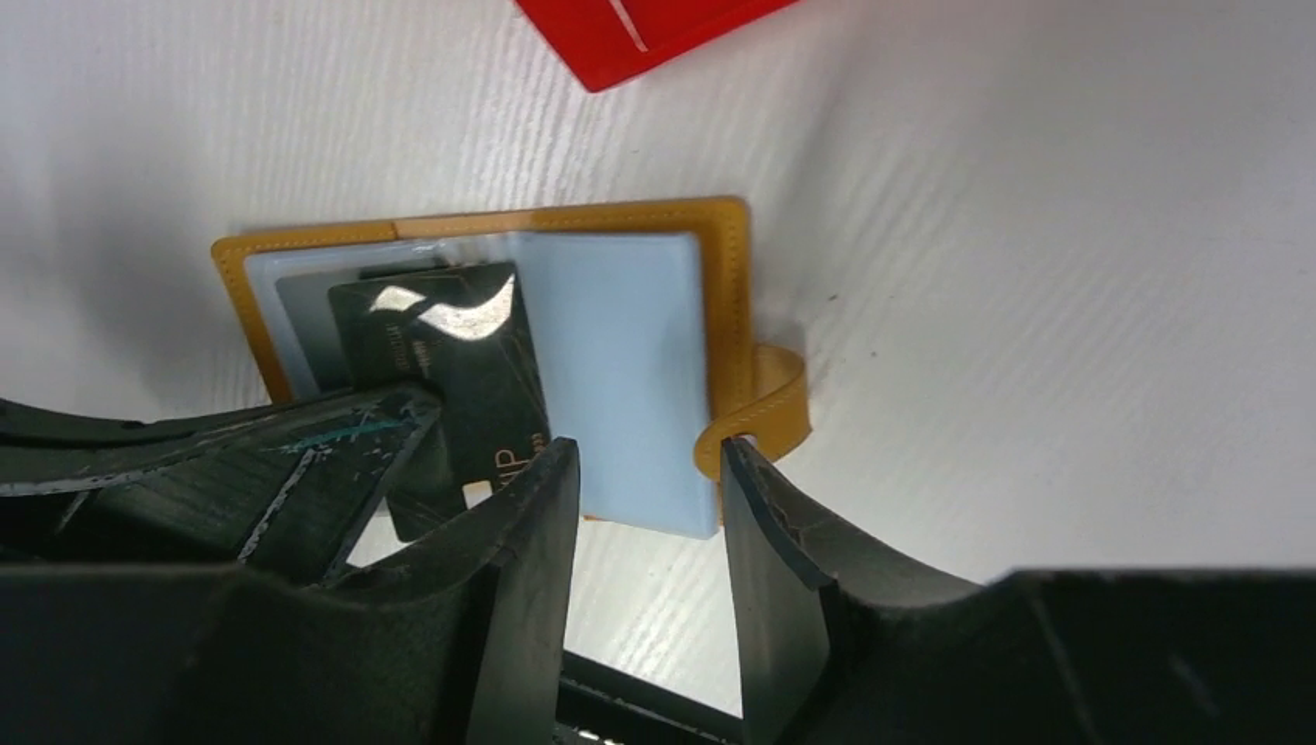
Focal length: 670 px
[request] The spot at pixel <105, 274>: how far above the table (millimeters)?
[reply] 0 millimetres
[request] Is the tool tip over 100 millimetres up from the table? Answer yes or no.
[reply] no
